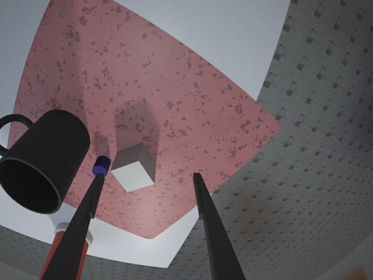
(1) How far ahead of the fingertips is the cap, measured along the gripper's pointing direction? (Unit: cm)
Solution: The fingertips would come level with the cap after a forward move of 10.2 cm.
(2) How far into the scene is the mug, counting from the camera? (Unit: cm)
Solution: Looking through the camera, the mug is about 18.7 cm away.
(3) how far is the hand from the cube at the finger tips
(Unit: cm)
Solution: The straight-line distance between the gripper tips and the cube is 10.3 cm.
